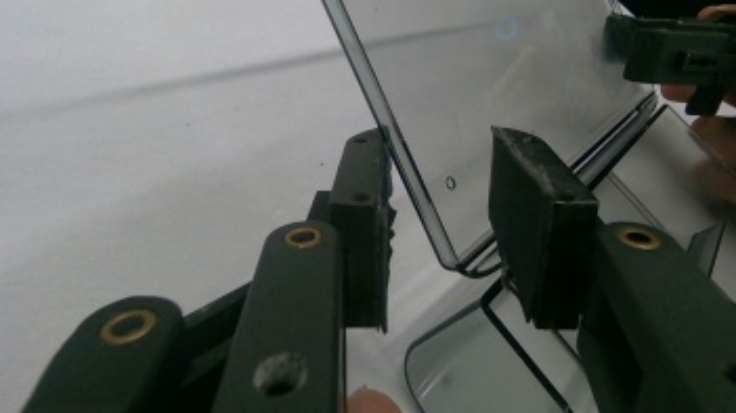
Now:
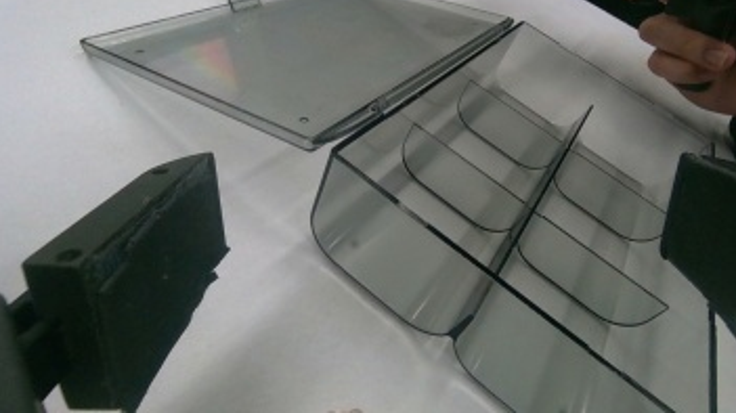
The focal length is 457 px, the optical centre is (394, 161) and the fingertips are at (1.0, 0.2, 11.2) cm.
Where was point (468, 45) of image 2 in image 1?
[614, 131]
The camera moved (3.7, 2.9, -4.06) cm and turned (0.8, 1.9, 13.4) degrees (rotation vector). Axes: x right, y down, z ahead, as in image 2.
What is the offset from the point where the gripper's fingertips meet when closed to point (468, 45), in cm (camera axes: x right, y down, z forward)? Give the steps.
Match in image 1: (614, 131)
Lens distortion: small
Without the rotation = (614, 131) rotated by (-0.8, -1.9, -13.4) degrees = (584, 90)
Parallax in x = 584 − 468 = 116 px
Pixels from centre = 584 − 394 = 190 px
Depth = (focal length × move right − pixels from centre × move ahead) / parallax = (457 × 3.7 − 190 × (-4.06)) / 116 = (1690.9 − (-771.4)) / 116 = 2462.3 / 116 = 21.2 cm
Right of the camera = (x − centre x) × depth / focal length = (468 − 394) × 21.2 / 457 = 3.4 cm
Down from the camera = (y − centre y) × depth / focal length = (45 − 161) × 21.2 / 457 = -5.4 cm
Offset = (right, down, depth) − fingertips = (3.4, -5.4, 21.2) − (1.0, 0.2, 11.2) = (2.4, -5.6, 10.0) cm
Would closing now pinch that exact spot? no
